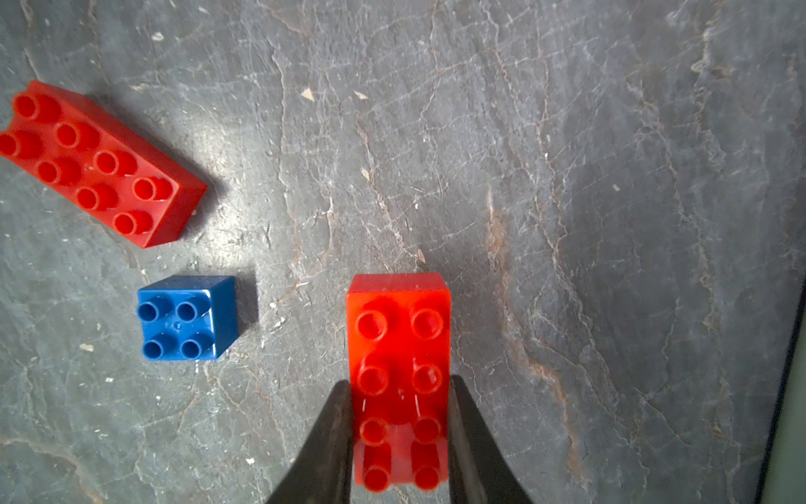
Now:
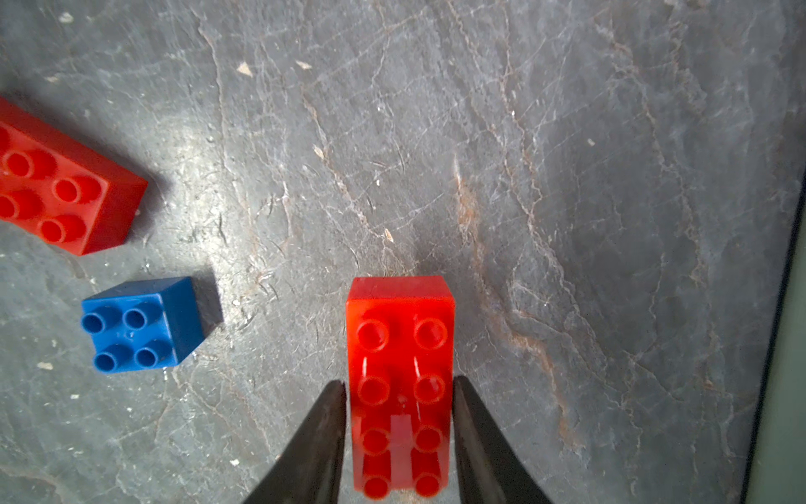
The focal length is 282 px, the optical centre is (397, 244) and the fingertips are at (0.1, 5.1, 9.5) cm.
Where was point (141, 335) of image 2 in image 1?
[187, 327]
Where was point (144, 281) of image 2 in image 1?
[191, 276]
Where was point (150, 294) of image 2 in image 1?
[200, 289]
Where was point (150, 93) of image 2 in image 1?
[221, 107]
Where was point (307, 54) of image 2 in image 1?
[365, 86]
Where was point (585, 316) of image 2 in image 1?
[600, 350]
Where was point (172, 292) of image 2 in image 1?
[217, 289]
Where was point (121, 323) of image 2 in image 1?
[172, 314]
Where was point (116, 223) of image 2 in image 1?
[176, 221]
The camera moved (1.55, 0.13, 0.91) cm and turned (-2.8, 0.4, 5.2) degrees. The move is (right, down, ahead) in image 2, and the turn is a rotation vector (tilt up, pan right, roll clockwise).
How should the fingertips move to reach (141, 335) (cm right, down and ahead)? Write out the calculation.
Same point in image 1: (187, 327)
Lens distortion: small
With the camera's turn undone = (187, 327) rotated by (2.8, -0.4, -5.2) degrees = (195, 331)
Shift in x = 195 − 141 = 54 px
Pixels from centre = 195 − 397 = -202 px
Depth = (focal length × move right − pixels from centre × move ahead) / shift = (282 × 1.55 − (-202) × 0.91) / 54 = (437.1 − (-183.82)) / 54 = 620.92 / 54 = 11.5 cm
Right of the camera ≈ -10.4 cm
Down from the camera ≈ 3.5 cm
Offset = (right, down, depth) − fingertips = (-10.4, 3.5, 11.5) − (0.1, 5.1, 9.5) = (-10.5, -1.6, 2.0) cm
If I closed now, would that point be between the fingertips? no
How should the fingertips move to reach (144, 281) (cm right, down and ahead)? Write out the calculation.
Same point in image 1: (191, 276)
Lens distortion: small
With the camera's turn undone = (191, 276) rotated by (2.8, -0.4, -5.2) degrees = (192, 281)
Shift in x = 192 − 144 = 48 px
Pixels from centre = 192 − 397 = -205 px
Depth = (focal length × move right − pixels from centre × move ahead) / shift = (282 × 1.55 − (-205) × 0.91) / 48 = (437.1 − (-186.55)) / 48 = 623.65 / 48 = 13.0 cm
Right of the camera = (x − centre x) × depth / focal length = (144 − 397) × 13.0 / 282 = -11.7 cm
Down from the camera = (y − centre y) × depth / focal length = (281 − 244) × 13.0 / 282 = 1.7 cm
Offset = (right, down, depth) − fingertips = (-11.7, 1.7, 13.0) − (0.1, 5.1, 9.5) = (-11.8, -3.4, 3.5) cm
If I closed now, would that point be between the fingertips? no
